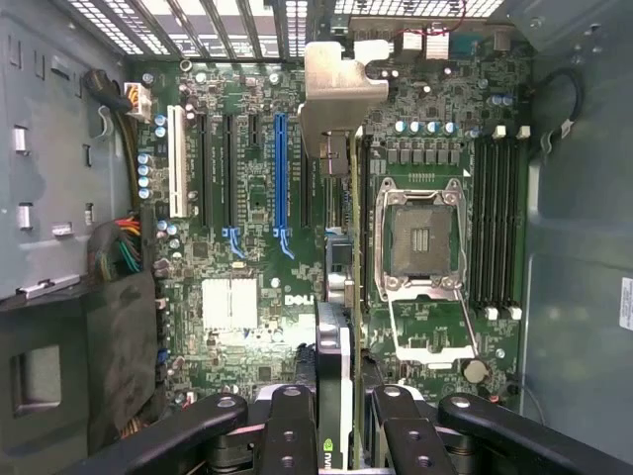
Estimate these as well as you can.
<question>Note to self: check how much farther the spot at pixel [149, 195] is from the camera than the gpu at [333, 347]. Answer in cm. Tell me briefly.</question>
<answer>18.2 cm more distance.</answer>
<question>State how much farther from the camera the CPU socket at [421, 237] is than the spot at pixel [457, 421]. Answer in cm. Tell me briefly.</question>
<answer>About 23.2 cm.</answer>
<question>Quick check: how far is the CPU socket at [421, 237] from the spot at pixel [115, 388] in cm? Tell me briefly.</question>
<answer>Approximately 24.9 cm.</answer>
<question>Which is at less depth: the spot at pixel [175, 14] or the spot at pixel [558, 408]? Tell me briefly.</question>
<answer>The closer one is the spot at pixel [175, 14].</answer>
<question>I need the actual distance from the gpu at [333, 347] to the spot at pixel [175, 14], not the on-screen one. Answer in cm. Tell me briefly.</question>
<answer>Best guess: 22.3 cm.</answer>
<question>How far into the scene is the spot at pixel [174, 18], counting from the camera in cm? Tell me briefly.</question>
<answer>Looks like 24.1 cm.</answer>
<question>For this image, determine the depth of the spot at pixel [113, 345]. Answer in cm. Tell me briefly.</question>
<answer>The camera is 23.5 cm from the spot at pixel [113, 345].</answer>
